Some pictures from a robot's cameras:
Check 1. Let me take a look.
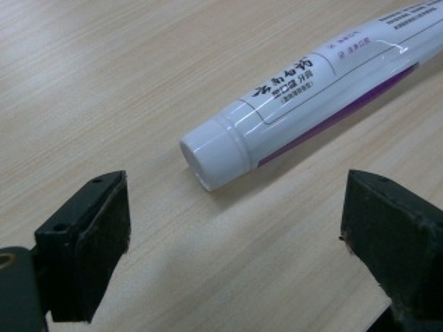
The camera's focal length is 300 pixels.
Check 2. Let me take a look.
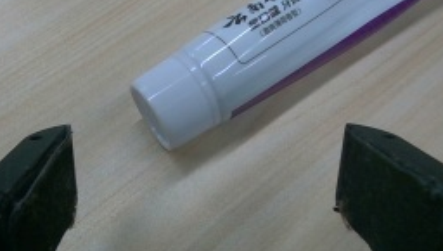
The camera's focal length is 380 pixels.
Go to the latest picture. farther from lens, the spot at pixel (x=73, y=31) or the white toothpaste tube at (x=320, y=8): the spot at pixel (x=73, y=31)
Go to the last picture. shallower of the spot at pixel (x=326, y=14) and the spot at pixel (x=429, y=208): the spot at pixel (x=429, y=208)
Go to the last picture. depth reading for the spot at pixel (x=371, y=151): 8.6 cm
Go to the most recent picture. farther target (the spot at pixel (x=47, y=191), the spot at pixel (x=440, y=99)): the spot at pixel (x=440, y=99)
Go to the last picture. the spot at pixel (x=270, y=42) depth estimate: 12.6 cm
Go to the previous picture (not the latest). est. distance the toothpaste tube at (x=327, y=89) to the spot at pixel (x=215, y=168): 6.2 cm
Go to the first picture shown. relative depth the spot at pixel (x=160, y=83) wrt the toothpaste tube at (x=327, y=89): 3.6 cm
